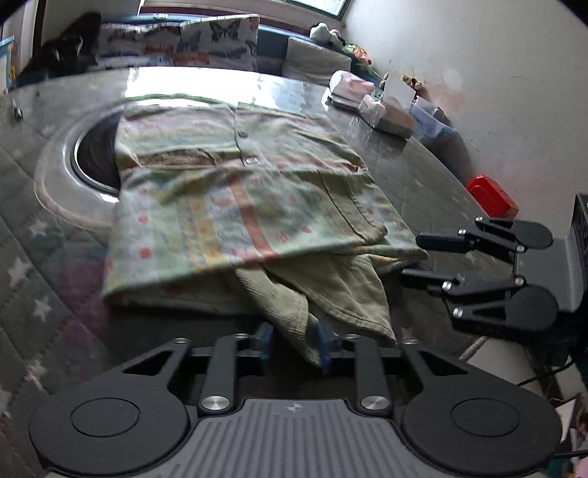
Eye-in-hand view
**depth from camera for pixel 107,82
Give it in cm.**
It's about 33.9 centimeters away.

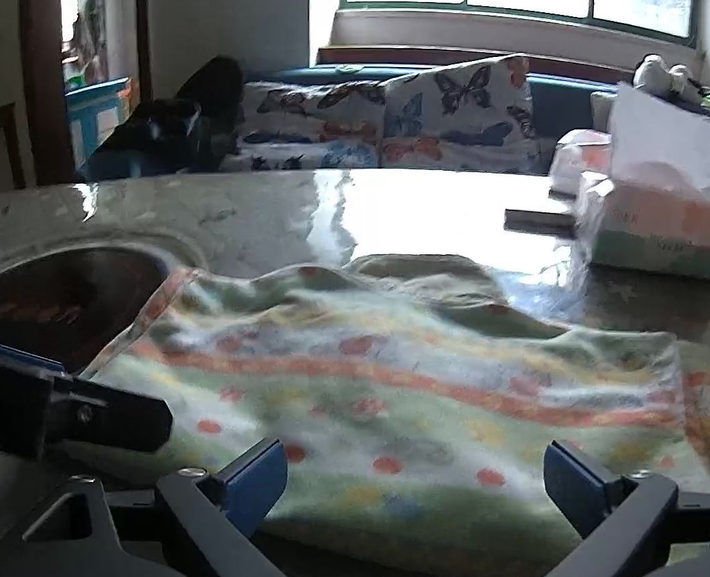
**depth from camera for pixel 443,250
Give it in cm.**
It's about 38.5 centimeters away.

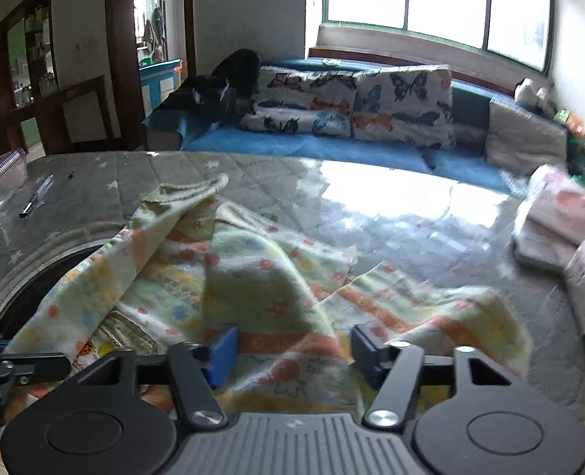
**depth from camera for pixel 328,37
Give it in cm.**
It's about 203.5 centimeters away.

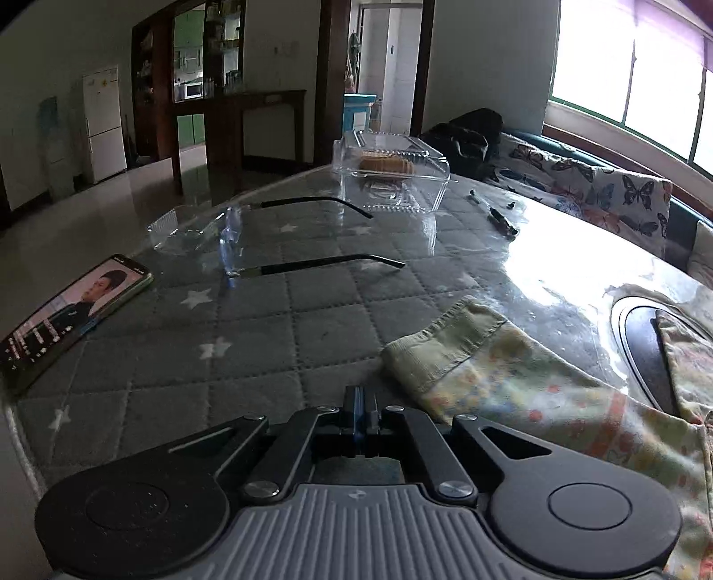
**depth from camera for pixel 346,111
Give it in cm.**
It's about 279.5 centimeters away.

